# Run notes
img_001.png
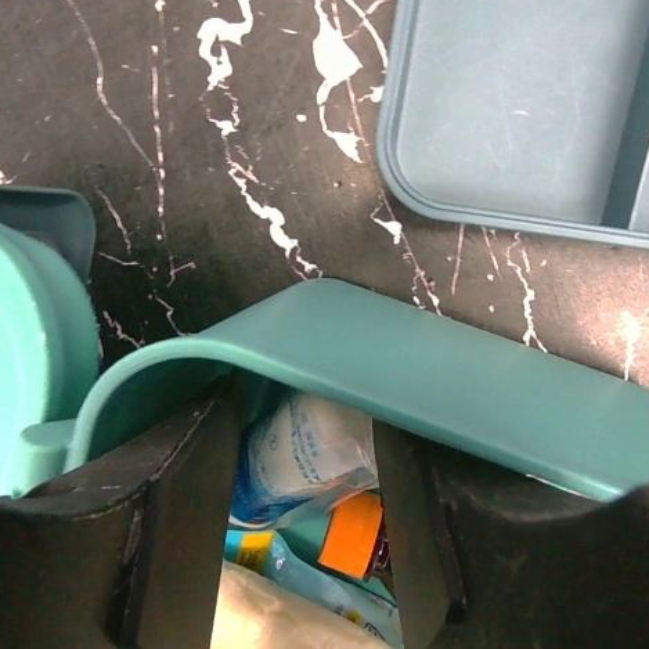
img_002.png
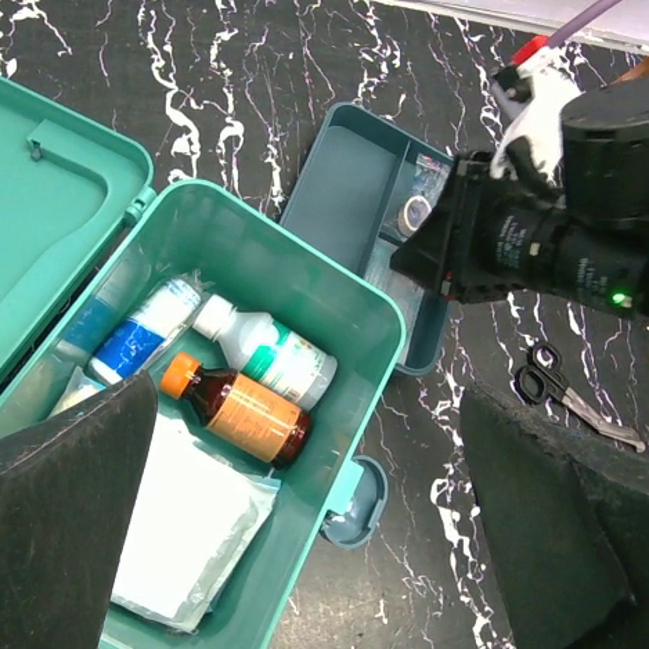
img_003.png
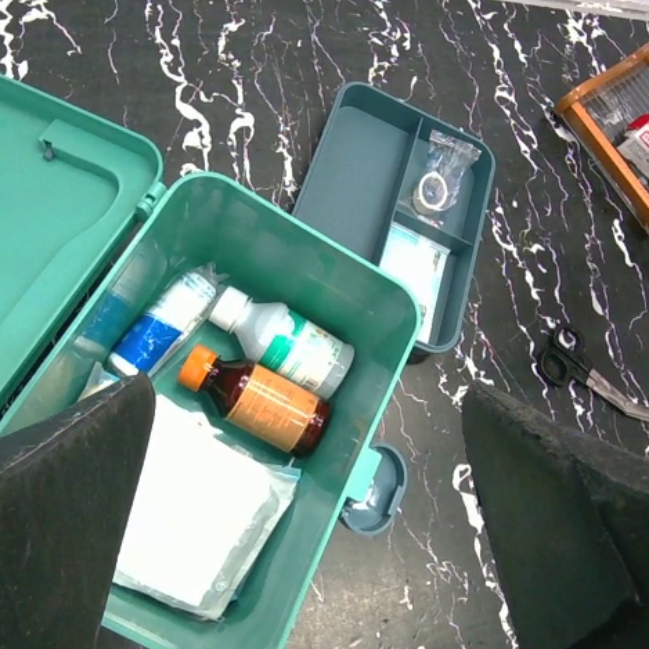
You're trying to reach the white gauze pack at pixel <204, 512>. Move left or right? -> left
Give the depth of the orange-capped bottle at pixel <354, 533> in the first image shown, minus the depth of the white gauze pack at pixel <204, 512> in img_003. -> -10.8 cm
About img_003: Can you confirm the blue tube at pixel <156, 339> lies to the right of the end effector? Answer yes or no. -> no
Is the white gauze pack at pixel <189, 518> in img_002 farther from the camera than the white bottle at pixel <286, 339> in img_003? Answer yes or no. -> no
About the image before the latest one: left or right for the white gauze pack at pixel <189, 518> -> left
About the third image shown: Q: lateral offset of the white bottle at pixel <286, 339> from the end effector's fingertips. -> left 1.5 cm
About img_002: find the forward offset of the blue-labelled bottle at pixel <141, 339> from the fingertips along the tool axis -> approximately 13.2 cm
